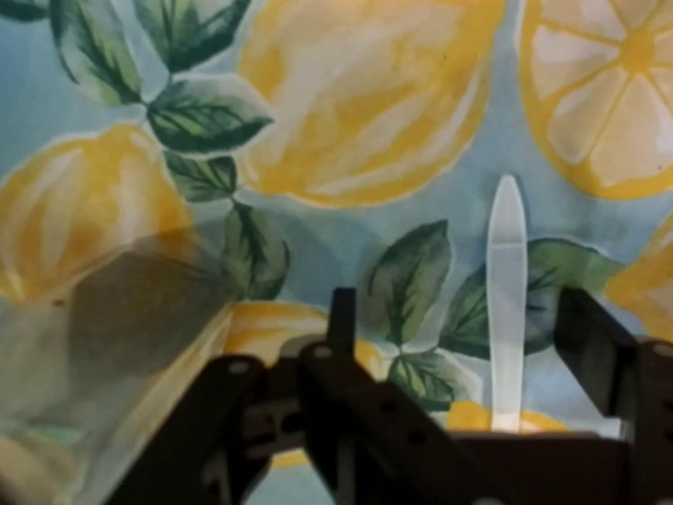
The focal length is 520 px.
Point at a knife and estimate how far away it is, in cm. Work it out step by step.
Pixel: (508, 307)
Endpoints: (487, 303), (526, 303)
Span in pixels = 526 - 487 = 39 px
True span ≈ 1.2 cm
Depth = focal length · true span / span in pixels = 520 · 1.2 / 39 = 16.0 cm
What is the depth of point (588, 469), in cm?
8.6
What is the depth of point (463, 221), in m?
0.157
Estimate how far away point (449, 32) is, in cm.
14.2
